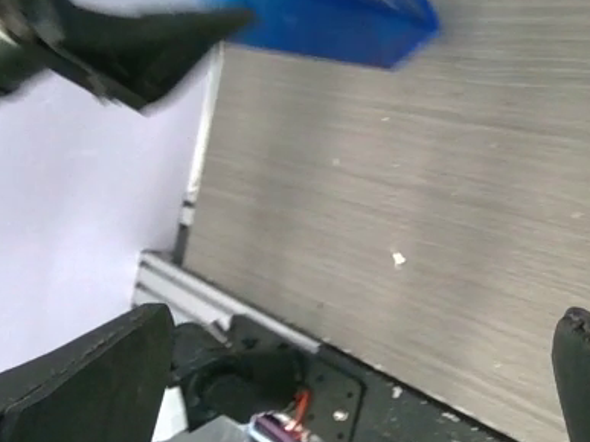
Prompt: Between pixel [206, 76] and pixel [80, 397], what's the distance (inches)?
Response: 29.1 inches

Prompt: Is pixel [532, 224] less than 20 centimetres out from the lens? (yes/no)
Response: No

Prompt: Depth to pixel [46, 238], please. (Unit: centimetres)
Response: 80.4 centimetres

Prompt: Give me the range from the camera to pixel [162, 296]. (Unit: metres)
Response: 0.849 metres

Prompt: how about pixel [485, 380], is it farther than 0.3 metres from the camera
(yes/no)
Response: Yes

